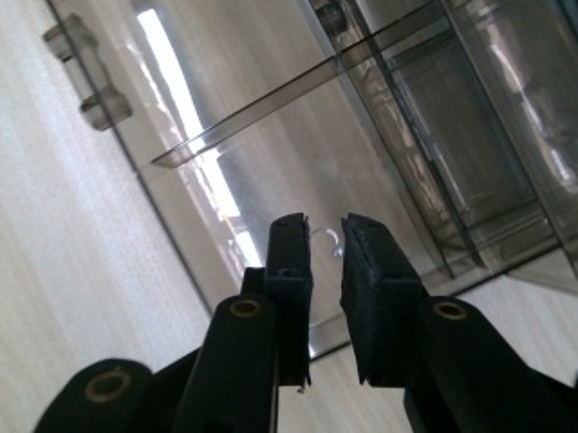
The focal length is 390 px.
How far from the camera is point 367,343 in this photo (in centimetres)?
7.5

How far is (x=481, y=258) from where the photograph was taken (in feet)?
0.538

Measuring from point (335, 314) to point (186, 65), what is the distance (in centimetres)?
12.2

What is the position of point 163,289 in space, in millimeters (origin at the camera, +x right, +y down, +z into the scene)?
(-53, 31, 166)

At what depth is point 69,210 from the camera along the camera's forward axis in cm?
16.5

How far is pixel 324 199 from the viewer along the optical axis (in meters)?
0.165

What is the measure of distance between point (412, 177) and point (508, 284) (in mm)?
61

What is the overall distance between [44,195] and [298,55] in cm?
12.3

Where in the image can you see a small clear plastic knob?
[324,237]

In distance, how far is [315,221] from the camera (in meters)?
0.165

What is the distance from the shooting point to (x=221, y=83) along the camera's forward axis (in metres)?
0.164

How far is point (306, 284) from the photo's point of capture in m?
0.073

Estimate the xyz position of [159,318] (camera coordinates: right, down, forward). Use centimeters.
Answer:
(-5.5, 4.3, 16.6)

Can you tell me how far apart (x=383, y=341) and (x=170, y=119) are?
0.428 ft

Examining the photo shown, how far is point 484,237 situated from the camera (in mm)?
164
